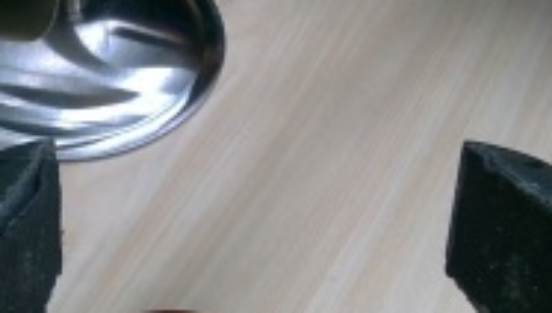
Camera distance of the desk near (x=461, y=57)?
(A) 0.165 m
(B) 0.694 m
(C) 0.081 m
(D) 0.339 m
D

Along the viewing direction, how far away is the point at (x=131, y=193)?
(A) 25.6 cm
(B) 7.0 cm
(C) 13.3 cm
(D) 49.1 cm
A

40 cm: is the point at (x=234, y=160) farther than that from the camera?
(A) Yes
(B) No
B

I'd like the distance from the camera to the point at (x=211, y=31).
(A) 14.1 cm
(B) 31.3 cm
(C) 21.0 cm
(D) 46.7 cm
B

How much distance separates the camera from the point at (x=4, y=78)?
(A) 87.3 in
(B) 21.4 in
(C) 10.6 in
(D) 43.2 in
C

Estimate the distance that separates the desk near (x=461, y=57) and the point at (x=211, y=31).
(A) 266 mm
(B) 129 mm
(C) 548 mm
B

